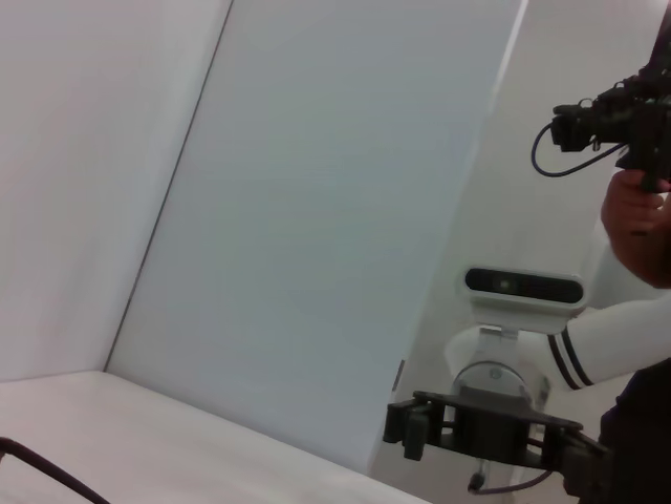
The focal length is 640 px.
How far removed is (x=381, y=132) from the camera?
2.869 feet

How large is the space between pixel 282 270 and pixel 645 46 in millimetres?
1481

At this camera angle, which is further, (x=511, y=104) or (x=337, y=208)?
(x=511, y=104)

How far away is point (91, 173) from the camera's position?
746mm

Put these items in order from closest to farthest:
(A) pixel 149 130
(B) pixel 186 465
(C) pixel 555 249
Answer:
(B) pixel 186 465
(A) pixel 149 130
(C) pixel 555 249

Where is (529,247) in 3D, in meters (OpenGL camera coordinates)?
(0.576, 0.022, -1.835)

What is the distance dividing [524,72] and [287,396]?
136.0 centimetres

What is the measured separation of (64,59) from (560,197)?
1.504 m

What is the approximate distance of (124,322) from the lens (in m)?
0.921

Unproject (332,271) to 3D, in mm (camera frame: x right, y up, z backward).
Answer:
(6, -23, -877)

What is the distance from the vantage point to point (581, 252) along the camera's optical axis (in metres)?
1.824

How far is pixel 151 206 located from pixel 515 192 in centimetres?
124.0

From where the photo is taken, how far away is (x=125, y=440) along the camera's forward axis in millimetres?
673

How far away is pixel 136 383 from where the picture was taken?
0.911 meters

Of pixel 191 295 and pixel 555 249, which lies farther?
pixel 555 249

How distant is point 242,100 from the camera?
91.1 centimetres

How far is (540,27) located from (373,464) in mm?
1464

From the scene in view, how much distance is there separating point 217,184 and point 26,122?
316 mm

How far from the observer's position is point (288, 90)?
0.899m

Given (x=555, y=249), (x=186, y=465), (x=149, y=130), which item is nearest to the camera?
(x=186, y=465)

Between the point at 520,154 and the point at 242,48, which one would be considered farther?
the point at 520,154

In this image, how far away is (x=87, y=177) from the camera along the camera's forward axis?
0.742 m

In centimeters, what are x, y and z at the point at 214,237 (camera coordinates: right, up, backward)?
(-16.2, 2.4, -90.7)
